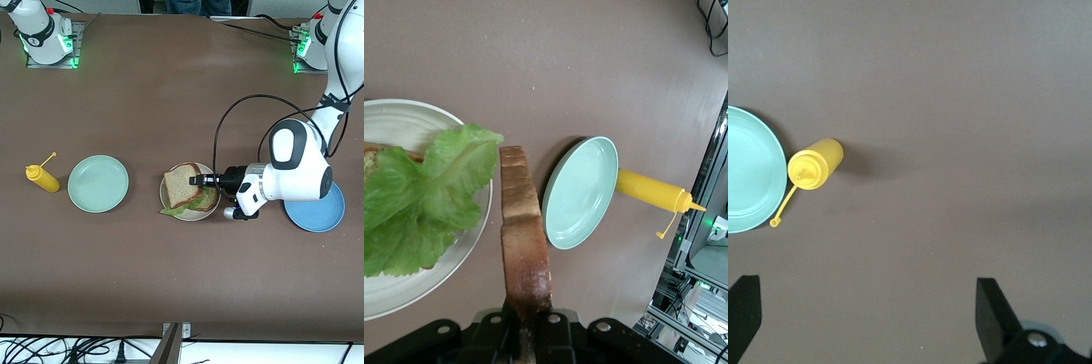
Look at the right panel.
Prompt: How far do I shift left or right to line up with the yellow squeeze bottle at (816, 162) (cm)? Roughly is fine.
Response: Left: 8 centimetres.

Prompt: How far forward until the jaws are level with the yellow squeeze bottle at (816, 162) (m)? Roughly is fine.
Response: Roughly 0.27 metres.

